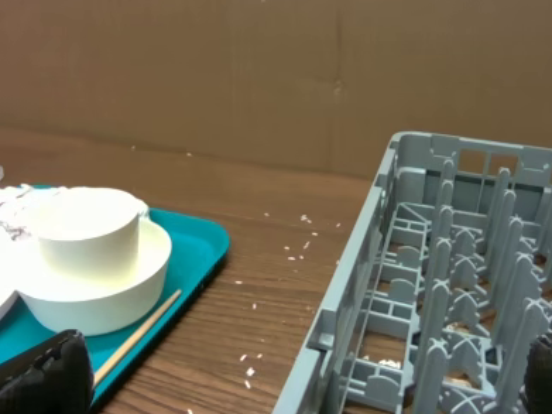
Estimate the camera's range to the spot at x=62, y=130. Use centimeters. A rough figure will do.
78

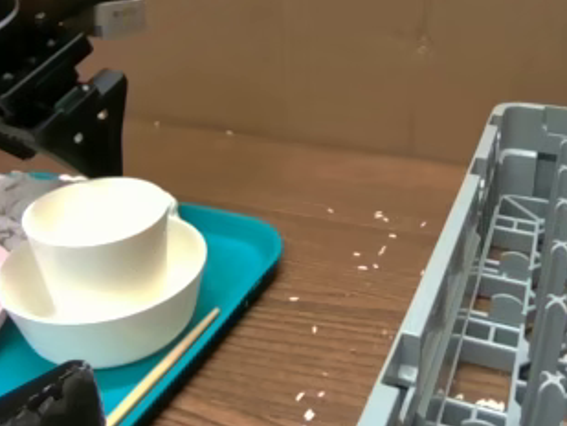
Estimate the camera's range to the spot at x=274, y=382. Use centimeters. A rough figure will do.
36

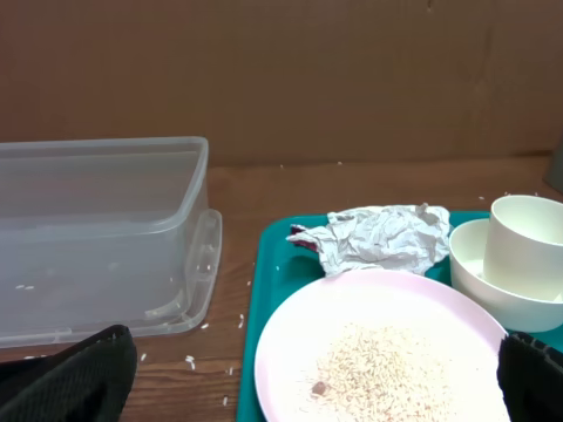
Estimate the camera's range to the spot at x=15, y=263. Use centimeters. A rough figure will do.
28

